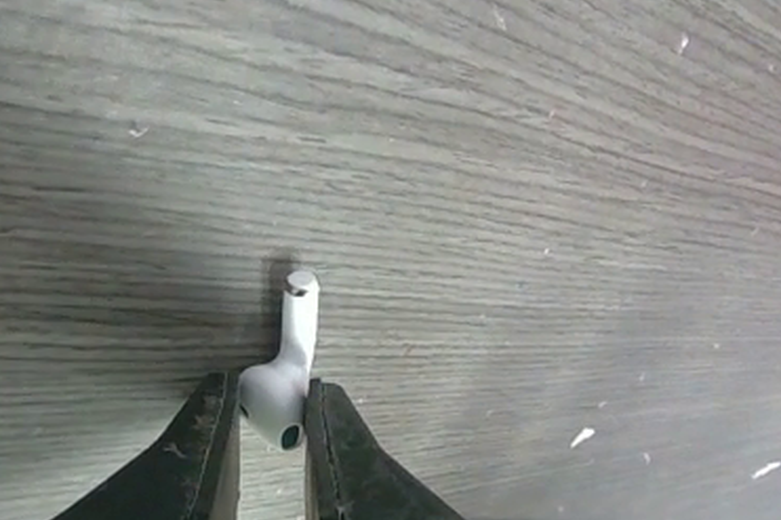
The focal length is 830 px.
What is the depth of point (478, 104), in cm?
15.0
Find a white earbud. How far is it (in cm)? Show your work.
Pixel: (272, 390)
Opposite edges: (267, 438), (290, 274)
Apparent size = √((290 − 267)² + (438 − 274)²) = 166 px
True size ≈ 3.1 cm
Distance from the camera = focal length × true size / apparent size = 830 × 3.1 / 166 = 15.5 cm
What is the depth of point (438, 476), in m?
0.220
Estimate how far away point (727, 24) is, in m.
0.182
